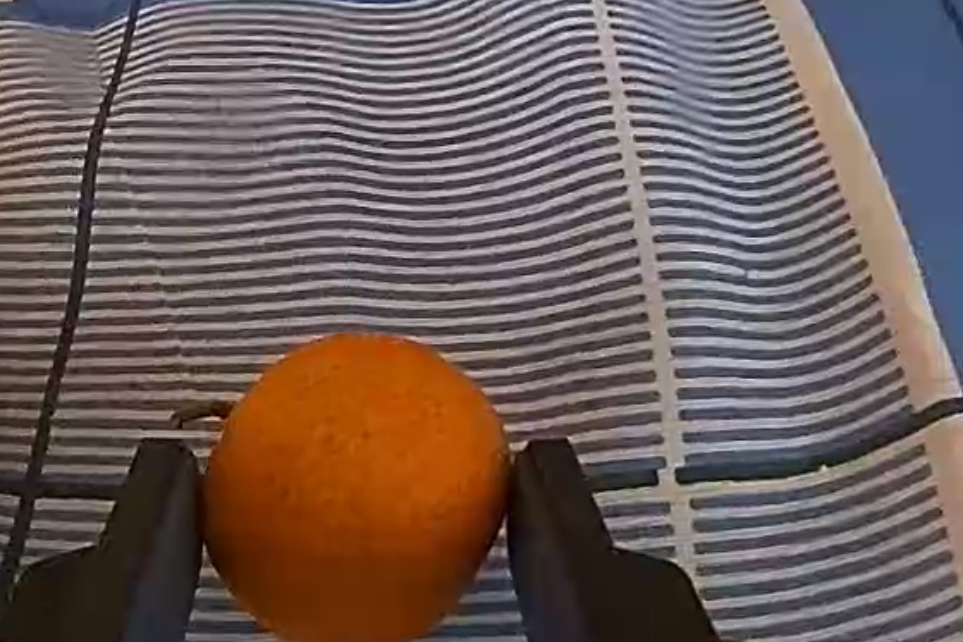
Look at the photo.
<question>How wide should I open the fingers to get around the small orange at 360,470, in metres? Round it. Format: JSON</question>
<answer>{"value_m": 0.03}</answer>
